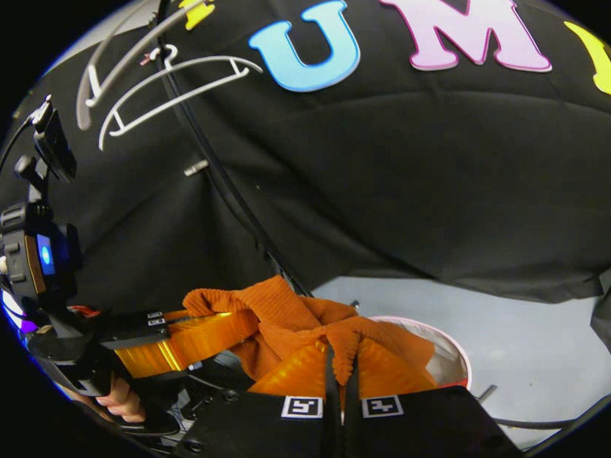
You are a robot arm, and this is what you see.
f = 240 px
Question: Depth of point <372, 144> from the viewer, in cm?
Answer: 59.1 cm.

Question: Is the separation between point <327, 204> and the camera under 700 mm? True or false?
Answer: False.

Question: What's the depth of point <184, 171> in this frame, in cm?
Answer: 88.7 cm.

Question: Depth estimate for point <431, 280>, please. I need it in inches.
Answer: 43.7 in.

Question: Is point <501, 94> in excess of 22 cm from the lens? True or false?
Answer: True.

